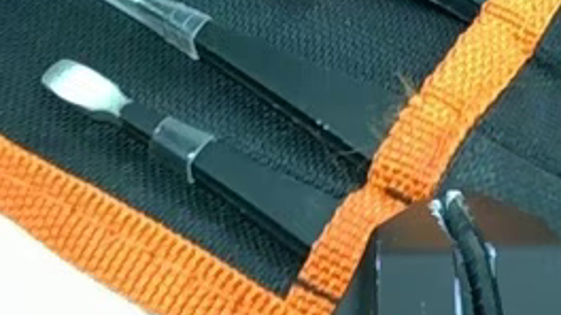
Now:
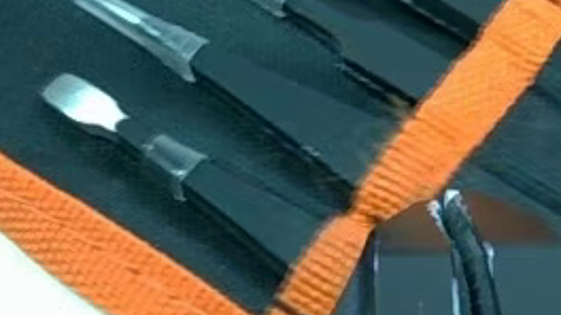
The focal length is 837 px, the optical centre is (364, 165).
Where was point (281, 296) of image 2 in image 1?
[300, 273]
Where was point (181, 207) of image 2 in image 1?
[192, 188]
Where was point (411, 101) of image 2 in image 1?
[415, 76]
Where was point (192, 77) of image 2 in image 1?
[196, 54]
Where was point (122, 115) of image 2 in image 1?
[124, 100]
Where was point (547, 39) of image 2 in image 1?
[543, 12]
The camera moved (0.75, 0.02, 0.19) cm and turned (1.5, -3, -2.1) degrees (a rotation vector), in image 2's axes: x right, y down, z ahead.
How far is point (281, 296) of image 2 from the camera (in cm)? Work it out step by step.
Same point in image 1: (300, 273)
Lens distortion: small
Corrected for the turn = (300, 273) rotated by (-1.5, 3, 2.1) degrees = (339, 293)
Parallax in x = 339 − 281 = 58 px
Pixels from centre = 339 − 364 = -25 px
Depth = (focal length × move right − pixels from centre × move ahead) / parallax = (837 × 0.75 − (-25) × 0.19) / 58 = (627.75 − (-4.75)) / 58 = 632.5 / 58 = 10.9 cm
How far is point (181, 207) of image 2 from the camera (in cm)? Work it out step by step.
Same point in image 1: (192, 188)
Lens distortion: small
Corrected for the turn = (192, 188) rotated by (-1.5, 3, 2.1) degrees = (236, 204)
Parallax in x = 236 − 181 = 55 px
Pixels from centre = 236 − 364 = -128 px
Depth = (focal length × move right − pixels from centre × move ahead) / parallax = (837 × 0.75 − (-128) × 0.19) / 55 = (627.75 − (-24.32)) / 55 = 652.07 / 55 = 11.9 cm
